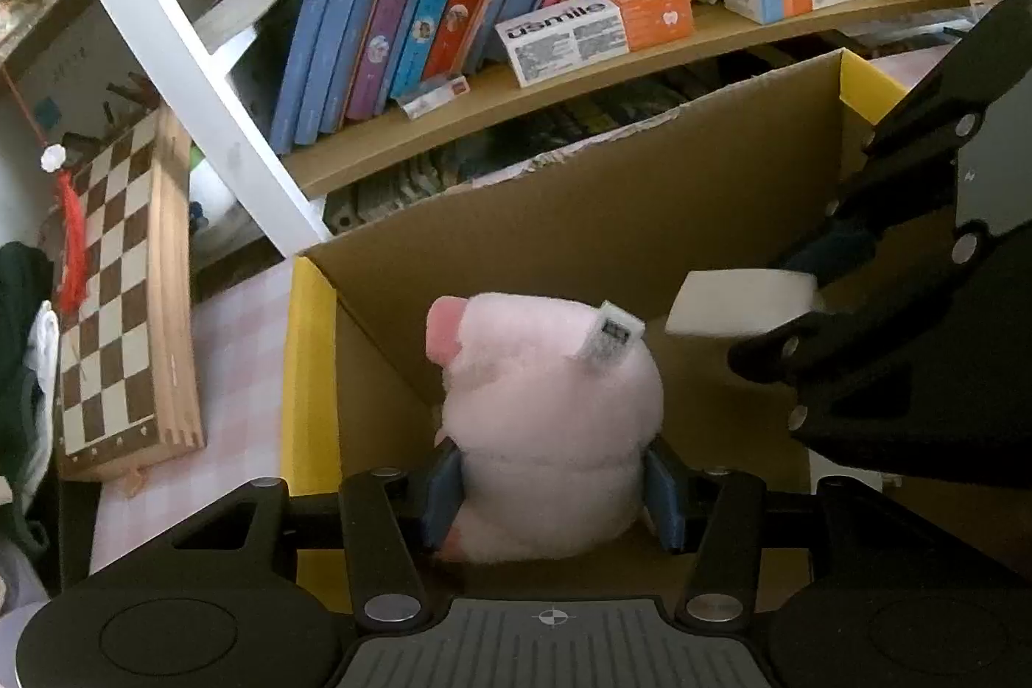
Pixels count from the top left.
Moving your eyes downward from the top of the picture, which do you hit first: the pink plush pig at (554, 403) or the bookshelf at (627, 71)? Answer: the bookshelf
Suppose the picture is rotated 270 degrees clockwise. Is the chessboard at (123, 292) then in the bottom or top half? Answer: bottom
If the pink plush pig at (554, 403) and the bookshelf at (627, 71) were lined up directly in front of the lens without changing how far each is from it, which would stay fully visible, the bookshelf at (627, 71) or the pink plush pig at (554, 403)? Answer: the pink plush pig
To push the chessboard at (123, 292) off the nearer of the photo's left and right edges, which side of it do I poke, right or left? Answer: right
